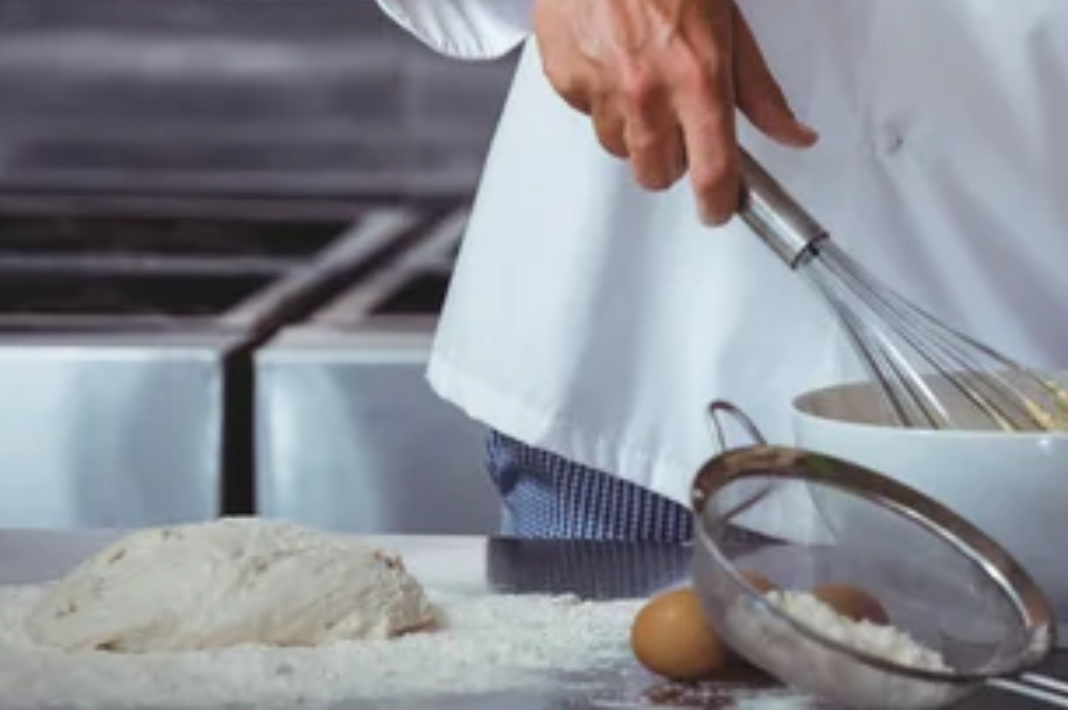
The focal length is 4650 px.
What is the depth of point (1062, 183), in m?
2.52
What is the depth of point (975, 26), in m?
2.50
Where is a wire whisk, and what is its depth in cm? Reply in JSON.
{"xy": [908, 334], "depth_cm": 227.6}
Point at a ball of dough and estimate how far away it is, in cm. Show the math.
Pixel: (229, 592)
Edge pixels: (40, 599), (418, 582)
Apparent span = √((418 − 40)² + (599 − 582)²) = 378 px
Actual span ≈ 17.3 cm
Depth = focal length × actual span / apparent span = 4650 × 17.3 / 378 = 212.8 cm
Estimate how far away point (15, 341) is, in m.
3.11
